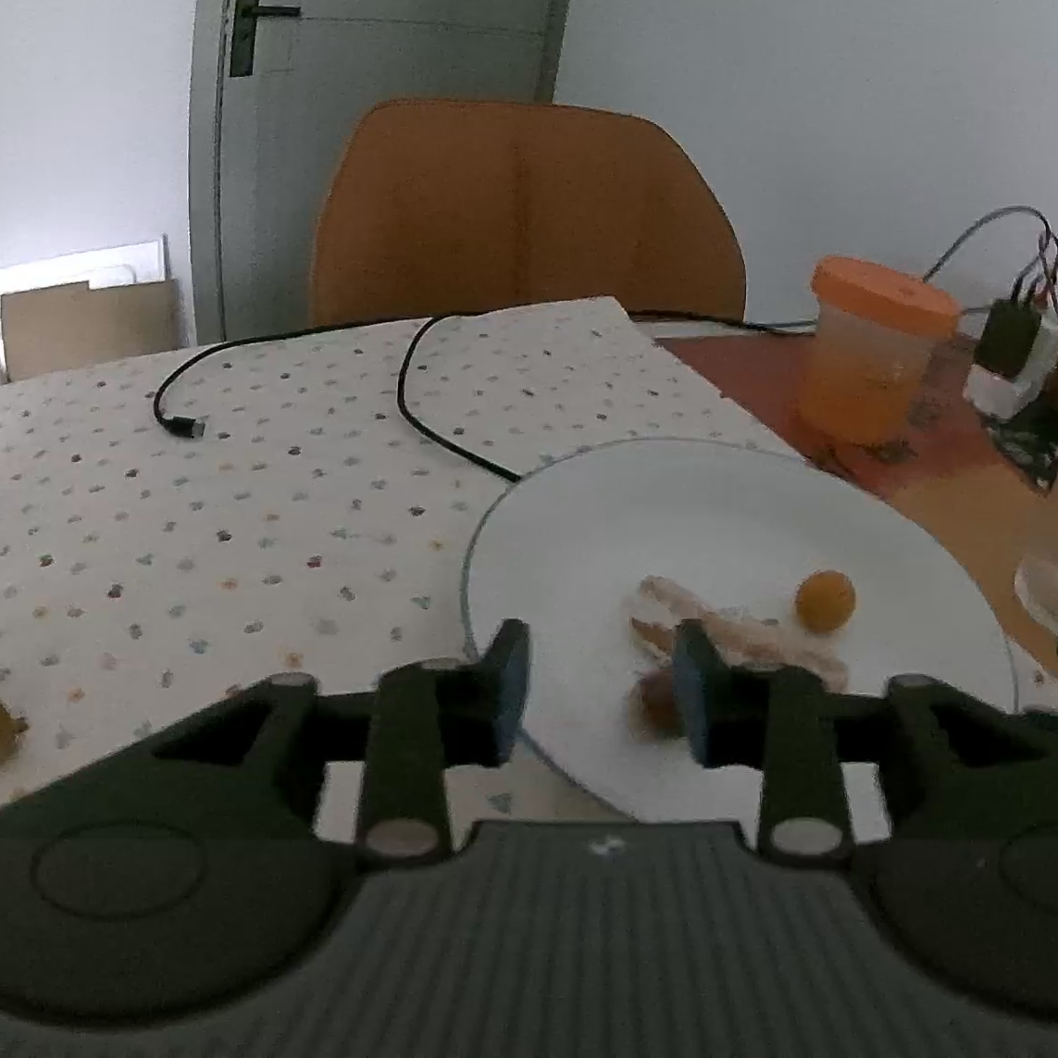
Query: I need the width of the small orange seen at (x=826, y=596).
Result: Around 26 mm.
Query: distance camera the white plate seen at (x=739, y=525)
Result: Around 306 mm.
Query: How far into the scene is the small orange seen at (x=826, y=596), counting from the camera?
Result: Around 262 mm.
